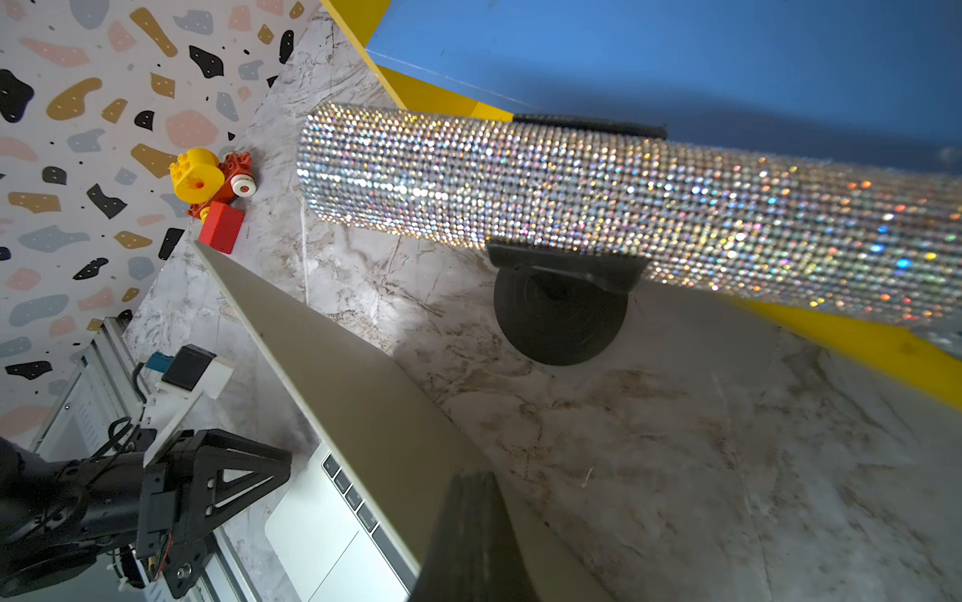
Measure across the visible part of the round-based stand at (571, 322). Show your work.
True span ≈ 10.3 cm
Edge pixels: (494, 306), (617, 333)
Span in the image = √((617 − 494)² + (333 − 306)²) = 126 px
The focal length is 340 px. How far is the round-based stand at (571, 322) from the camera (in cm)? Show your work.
Distance = focal length × true span / span in the image = 340 × 10.3 / 126 = 27.8 cm
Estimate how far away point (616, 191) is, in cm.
9.0
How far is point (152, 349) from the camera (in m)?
0.488
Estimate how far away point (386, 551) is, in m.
0.303
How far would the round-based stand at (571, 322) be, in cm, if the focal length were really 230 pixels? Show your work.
Distance = focal length × true span / span in the image = 230 × 10.3 / 126 = 18.8 cm
